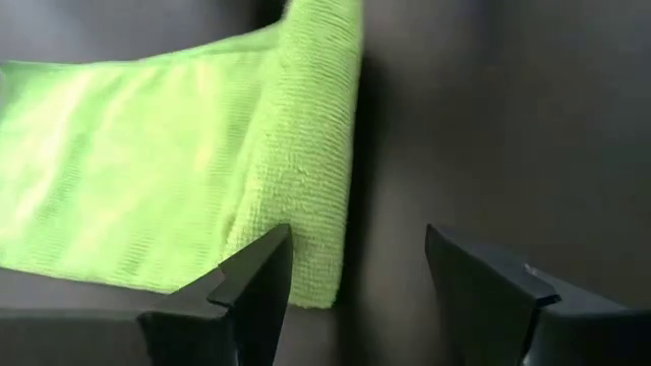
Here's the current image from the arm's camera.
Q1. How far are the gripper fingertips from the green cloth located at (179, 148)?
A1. 12.4 centimetres

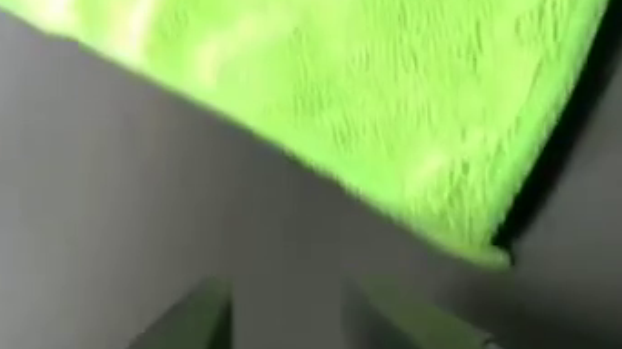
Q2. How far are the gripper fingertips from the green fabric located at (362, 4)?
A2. 6.9 centimetres

